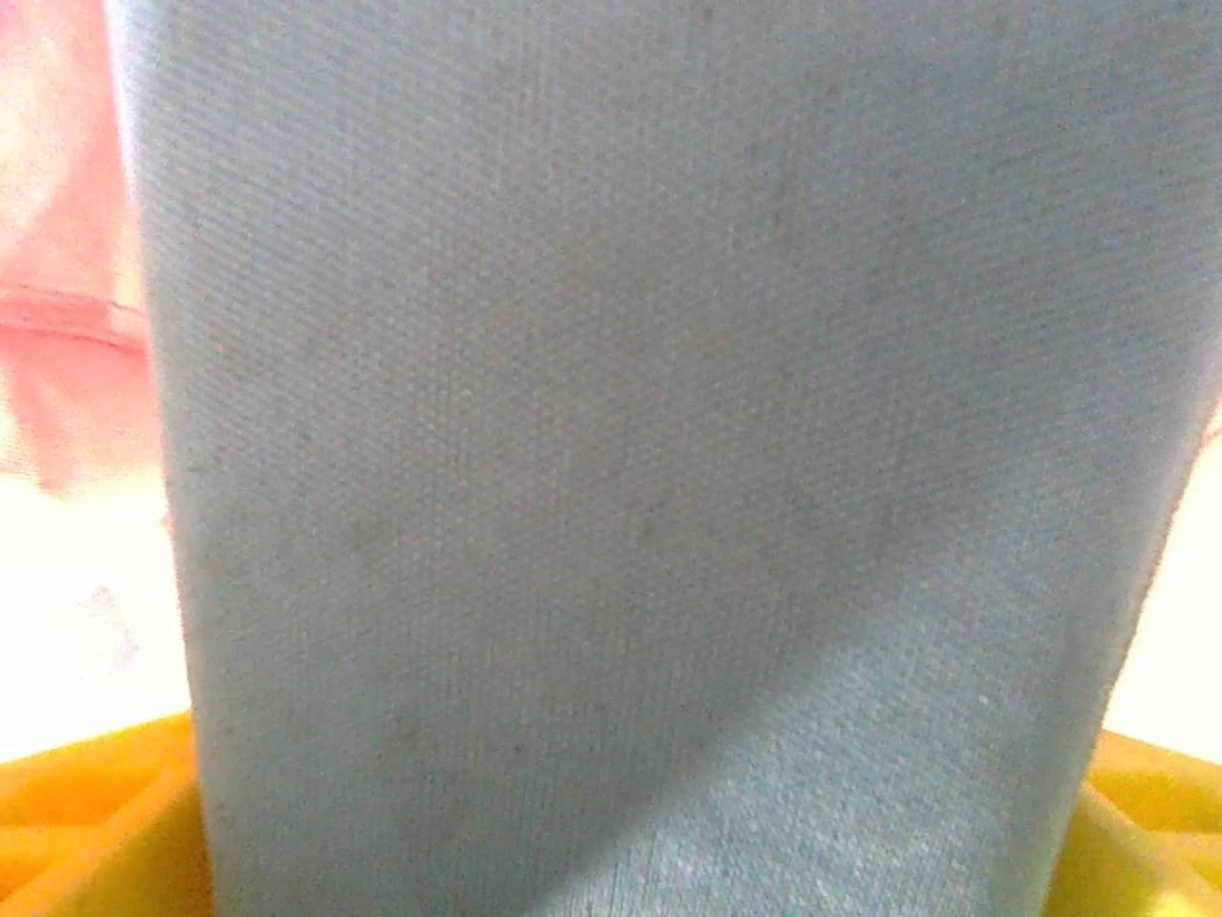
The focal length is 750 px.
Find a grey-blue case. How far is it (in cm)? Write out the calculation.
Location: (669, 440)
Edge pixels: (167, 458), (1192, 458)
Size in pixels = 1192 - 167 = 1025 px
Actual size: about 7.2 cm
Depth = focal length * actual size / size in pixels = 750 * 7.2 / 1025 = 5.3 cm
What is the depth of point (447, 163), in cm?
4.9
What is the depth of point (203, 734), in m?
0.062
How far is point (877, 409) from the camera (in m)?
0.050
